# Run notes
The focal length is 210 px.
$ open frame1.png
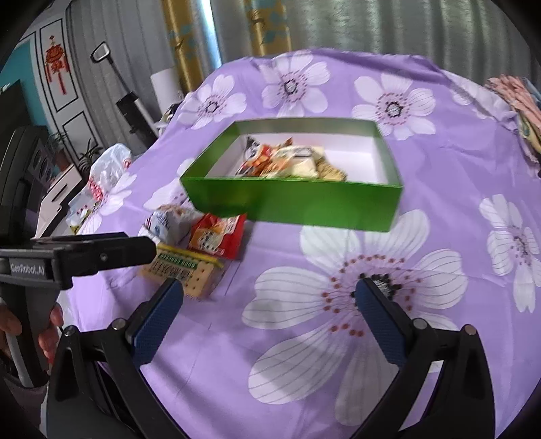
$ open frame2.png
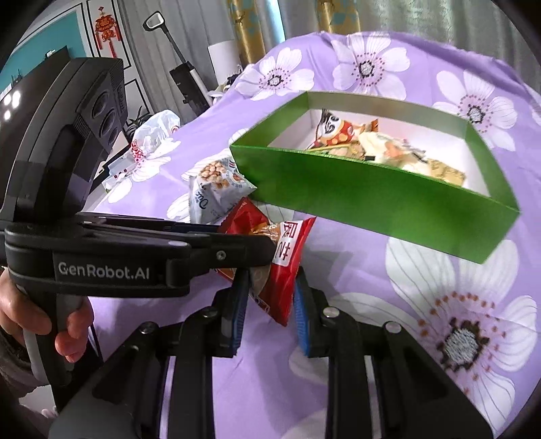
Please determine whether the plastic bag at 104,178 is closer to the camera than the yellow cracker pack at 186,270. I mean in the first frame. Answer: No.
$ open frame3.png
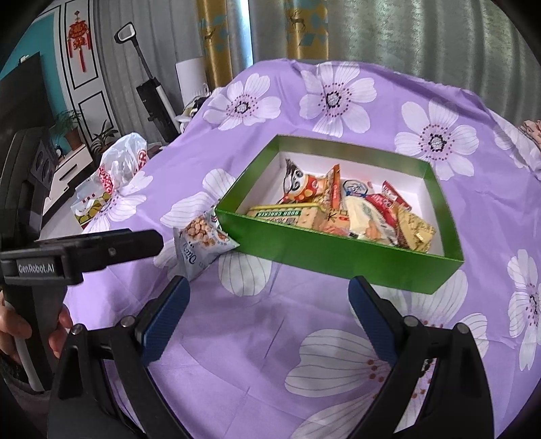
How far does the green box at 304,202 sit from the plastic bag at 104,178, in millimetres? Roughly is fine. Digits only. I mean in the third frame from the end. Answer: 825
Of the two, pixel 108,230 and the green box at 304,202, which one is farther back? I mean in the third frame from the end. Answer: pixel 108,230
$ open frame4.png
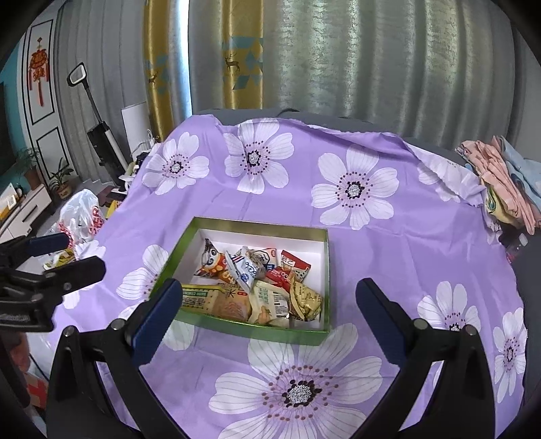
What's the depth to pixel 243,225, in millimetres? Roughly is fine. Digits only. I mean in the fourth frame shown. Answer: 399
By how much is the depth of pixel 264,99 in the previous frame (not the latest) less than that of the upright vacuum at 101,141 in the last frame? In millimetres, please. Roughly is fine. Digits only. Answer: 357
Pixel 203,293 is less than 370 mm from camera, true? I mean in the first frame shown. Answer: Yes.
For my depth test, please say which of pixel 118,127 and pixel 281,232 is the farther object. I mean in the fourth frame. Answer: pixel 118,127
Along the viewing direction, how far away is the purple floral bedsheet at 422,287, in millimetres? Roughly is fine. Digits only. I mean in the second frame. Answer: 125
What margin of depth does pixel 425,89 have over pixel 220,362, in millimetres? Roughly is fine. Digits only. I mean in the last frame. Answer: 363
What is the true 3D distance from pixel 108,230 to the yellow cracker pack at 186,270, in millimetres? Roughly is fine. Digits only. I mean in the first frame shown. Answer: 240
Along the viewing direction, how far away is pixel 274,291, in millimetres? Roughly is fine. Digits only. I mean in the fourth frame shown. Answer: 321
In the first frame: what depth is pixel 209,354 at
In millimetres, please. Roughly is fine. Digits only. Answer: 156
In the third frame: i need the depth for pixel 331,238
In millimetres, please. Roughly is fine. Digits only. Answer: 178
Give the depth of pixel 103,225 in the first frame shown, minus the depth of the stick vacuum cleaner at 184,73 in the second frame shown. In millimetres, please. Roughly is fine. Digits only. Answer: -656
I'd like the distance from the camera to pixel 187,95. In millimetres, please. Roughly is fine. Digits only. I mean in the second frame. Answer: 1099
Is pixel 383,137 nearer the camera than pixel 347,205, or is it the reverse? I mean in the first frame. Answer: pixel 347,205
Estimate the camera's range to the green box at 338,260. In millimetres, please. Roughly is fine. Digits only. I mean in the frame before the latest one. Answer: 197
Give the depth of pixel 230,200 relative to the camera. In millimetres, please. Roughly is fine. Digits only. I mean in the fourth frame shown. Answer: 567
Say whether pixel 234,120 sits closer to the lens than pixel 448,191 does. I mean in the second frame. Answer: No.
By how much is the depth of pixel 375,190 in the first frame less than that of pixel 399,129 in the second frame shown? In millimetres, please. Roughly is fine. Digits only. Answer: 60
